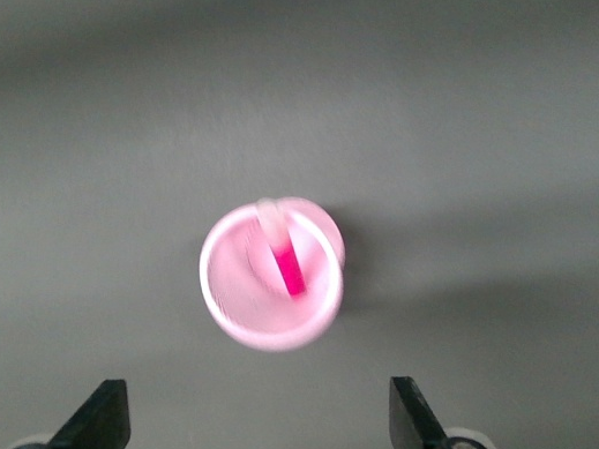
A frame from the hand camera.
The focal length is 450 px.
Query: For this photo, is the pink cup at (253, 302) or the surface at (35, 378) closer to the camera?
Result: pink cup at (253, 302)
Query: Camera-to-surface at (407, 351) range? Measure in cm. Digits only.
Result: 35.9
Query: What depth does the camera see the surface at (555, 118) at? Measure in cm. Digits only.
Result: 32.6
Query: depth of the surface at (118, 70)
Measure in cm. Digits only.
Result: 37.2
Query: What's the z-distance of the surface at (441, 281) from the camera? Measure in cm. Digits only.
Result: 35.0
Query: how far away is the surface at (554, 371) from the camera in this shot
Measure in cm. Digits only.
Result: 34.4
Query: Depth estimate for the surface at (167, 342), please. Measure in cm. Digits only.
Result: 39.1
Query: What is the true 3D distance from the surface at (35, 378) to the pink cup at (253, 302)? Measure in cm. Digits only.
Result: 25.1
